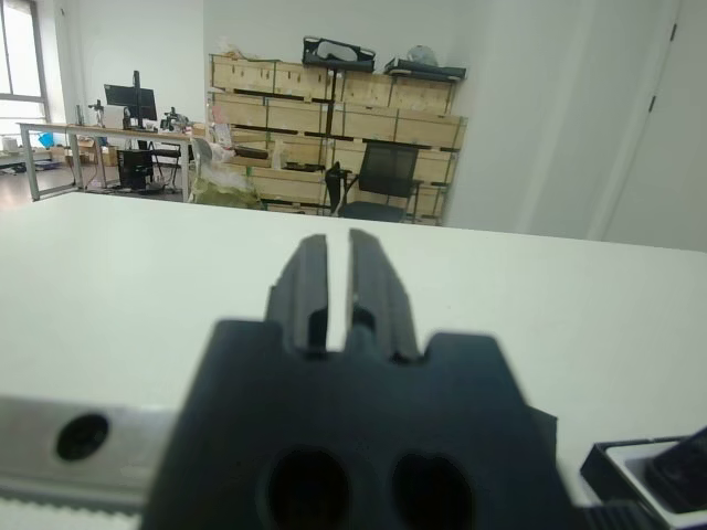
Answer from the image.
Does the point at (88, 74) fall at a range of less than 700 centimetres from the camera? Yes.
